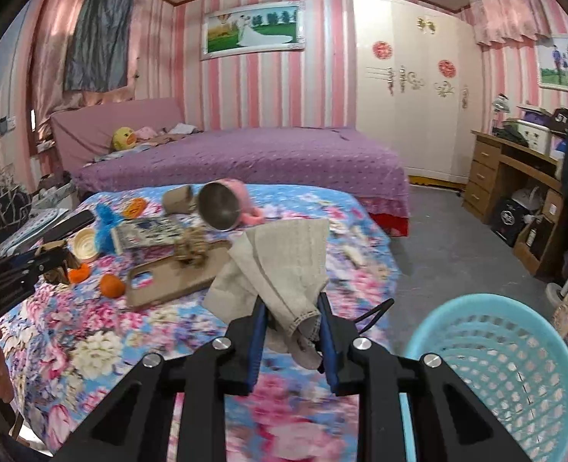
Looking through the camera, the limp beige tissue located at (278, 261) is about one hundred twenty-seven millimetres away.
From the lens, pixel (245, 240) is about one hundred thirty-nine millimetres away.
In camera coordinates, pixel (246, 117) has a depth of two thousand seven hundred thirty-seven millimetres.
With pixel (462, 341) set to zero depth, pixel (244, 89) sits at two thousand three hundred forty-eight millimetres.
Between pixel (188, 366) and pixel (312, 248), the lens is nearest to pixel (188, 366).
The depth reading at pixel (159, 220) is three hundred thirty-seven millimetres.
